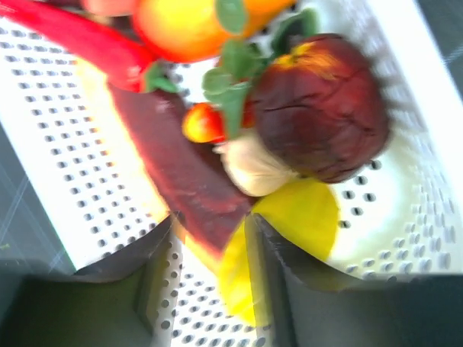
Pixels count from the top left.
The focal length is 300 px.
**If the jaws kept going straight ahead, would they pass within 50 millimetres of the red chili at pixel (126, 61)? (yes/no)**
no

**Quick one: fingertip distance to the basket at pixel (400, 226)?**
The straight-line distance between the gripper tips and the basket is 119 millimetres.

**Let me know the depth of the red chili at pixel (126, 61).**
Looking through the camera, the red chili at pixel (126, 61) is about 198 millimetres away.

